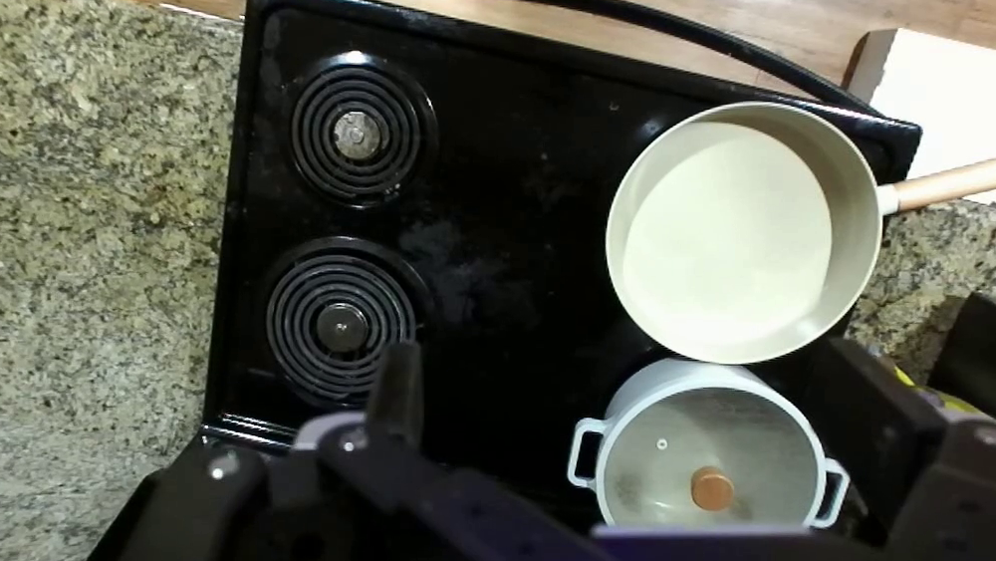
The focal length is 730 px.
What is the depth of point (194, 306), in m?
0.79
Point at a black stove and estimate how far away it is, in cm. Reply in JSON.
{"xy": [490, 239], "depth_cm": 72.1}
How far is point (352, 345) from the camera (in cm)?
75.2
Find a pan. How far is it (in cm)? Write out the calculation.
Pixel: (730, 239)
Edge pixels: (736, 104), (867, 282)
Span in the image = √((867 − 736)² + (282 − 104)²) = 221 px
Physical span ≈ 19.6 cm
Depth = focal length × physical span ÷ span in the image = 730 × 19.6 ÷ 221 = 64.7 cm
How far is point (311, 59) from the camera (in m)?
0.67
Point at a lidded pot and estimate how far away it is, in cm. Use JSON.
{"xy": [689, 439], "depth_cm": 78.3}
